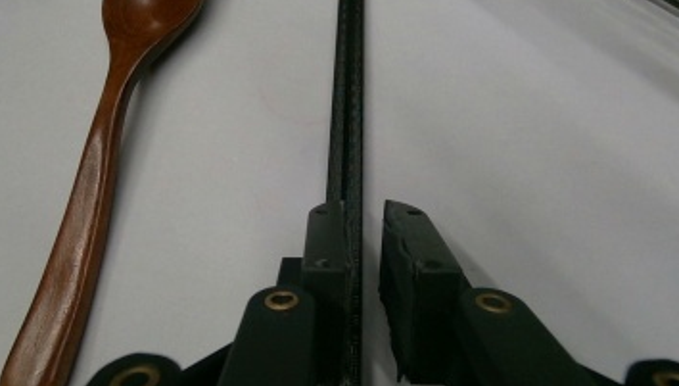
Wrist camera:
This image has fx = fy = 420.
Along the viewing direction, how far away is the brown wooden spoon @ [110, 166]?
(A) 283 mm
(B) 129 mm
Answer: B
From this vantage point, how far off is the point at [359, 183]?
(A) 74 mm
(B) 113 mm
Answer: B
How far from the camera would you say the point at [676, 79] is?
(A) 218 mm
(B) 356 mm
(C) 133 mm
Answer: C
I need to know: is the point at [256, 254] over 200 mm from the camera?
(A) No
(B) Yes
Answer: A
Tell me the distance from the camera to the point at [179, 279].
(A) 119 mm
(B) 54 mm
Answer: A
Estimate how far from the lens the point at [73, 217] is.
(A) 478 mm
(B) 62 mm
(C) 242 mm
(D) 122 mm
Answer: D
Distance, the brown wooden spoon @ [110, 166] to the point at [256, 254]?
(A) 122 mm
(B) 56 mm
Answer: B
At what distance from the camera does the point at [526, 191] appear?
(A) 76 mm
(B) 195 mm
(C) 48 mm
(D) 122 mm
Answer: D
